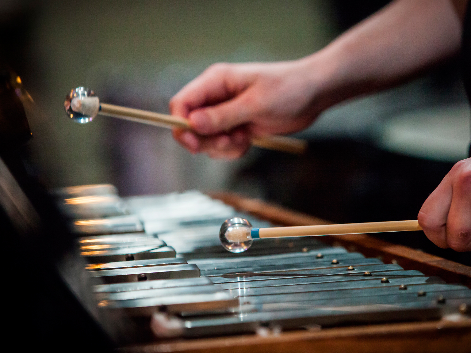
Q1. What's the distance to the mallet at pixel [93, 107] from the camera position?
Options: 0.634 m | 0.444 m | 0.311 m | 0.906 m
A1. 0.634 m

